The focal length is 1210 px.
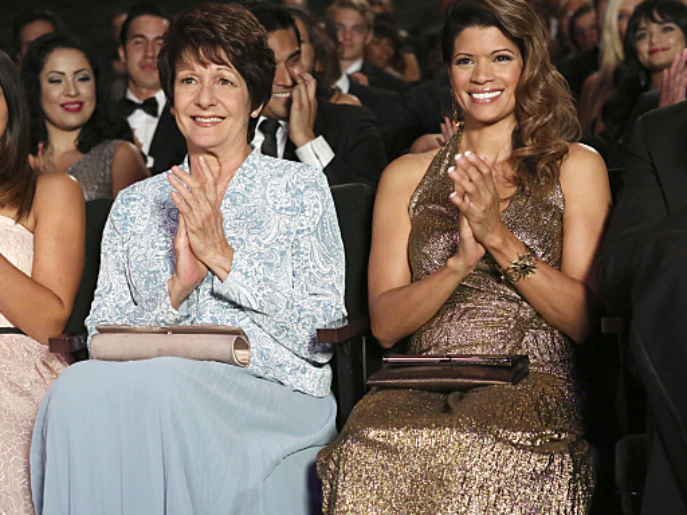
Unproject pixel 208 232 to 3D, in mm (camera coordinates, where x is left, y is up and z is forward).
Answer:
(310, 57, 2803)

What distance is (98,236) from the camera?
3.34 metres

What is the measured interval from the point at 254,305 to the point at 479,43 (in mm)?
837

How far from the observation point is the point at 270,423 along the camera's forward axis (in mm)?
2753

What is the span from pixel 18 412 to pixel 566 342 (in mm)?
1279

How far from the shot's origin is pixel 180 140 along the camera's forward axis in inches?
162

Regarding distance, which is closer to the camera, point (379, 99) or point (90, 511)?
point (90, 511)

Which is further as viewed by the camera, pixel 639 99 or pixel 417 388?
pixel 639 99

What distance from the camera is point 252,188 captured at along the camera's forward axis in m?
3.01

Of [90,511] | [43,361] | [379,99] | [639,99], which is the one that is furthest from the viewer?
[379,99]

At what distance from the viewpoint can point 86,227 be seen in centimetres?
334

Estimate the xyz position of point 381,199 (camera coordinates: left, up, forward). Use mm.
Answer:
(-95, 145, 3005)

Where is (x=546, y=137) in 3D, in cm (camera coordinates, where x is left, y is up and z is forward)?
(-49, 29, 289)

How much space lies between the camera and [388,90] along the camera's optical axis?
18.8 ft

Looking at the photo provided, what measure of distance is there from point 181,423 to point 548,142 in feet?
3.55

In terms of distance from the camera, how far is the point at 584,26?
20.7 feet

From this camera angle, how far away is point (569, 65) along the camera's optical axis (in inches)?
217

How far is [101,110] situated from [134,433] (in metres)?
2.03

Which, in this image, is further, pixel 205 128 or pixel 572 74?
pixel 572 74

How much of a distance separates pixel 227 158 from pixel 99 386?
30.6 inches

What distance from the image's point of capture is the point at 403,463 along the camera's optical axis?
7.90 ft

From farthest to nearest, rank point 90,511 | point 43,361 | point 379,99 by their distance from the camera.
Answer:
point 379,99 > point 43,361 > point 90,511

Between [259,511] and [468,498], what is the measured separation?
1.82 ft
